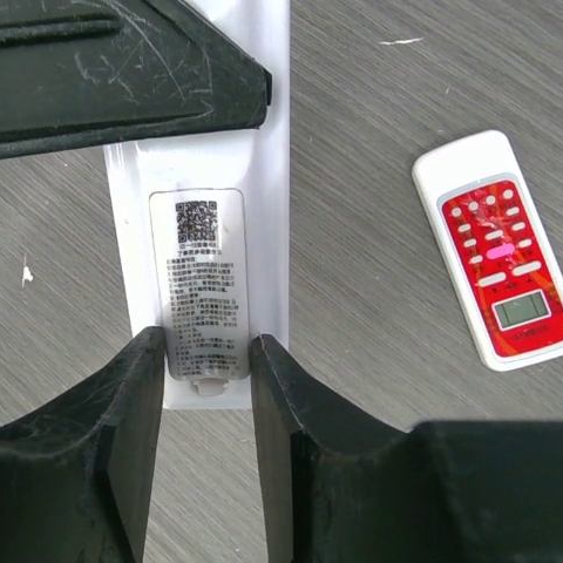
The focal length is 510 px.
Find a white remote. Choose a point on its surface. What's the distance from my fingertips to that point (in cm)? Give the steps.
Where the fingertips would meet: at (205, 340), depth: about 14.9 cm
White remote: at (519, 310), depth: about 28.2 cm
Ahead = object depth - fingertip depth = 28.2 - 14.9 = 13.3 cm
Right of the fingertips: about 17.3 cm
Down from the fingertips: about -0.2 cm
Distance = sqrt(ahead^2 + right^2 + down^2) = sqrt(13.3^2 + 17.3^2 + (-0.2)^2) = 21.8 cm
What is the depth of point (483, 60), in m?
0.30
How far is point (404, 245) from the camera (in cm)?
31.1
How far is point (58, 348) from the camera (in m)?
0.36
